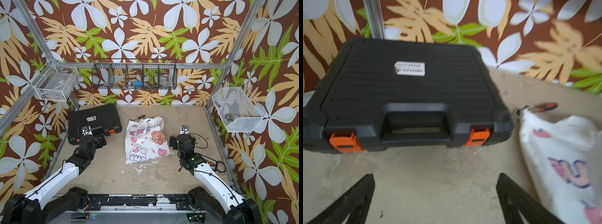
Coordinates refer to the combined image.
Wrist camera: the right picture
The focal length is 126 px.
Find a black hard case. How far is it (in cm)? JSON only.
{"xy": [406, 93], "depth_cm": 23.4}
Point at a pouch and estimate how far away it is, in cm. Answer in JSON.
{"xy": [560, 155], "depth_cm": 24.5}
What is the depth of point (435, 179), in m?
0.227
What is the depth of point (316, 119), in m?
0.183
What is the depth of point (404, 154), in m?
0.247
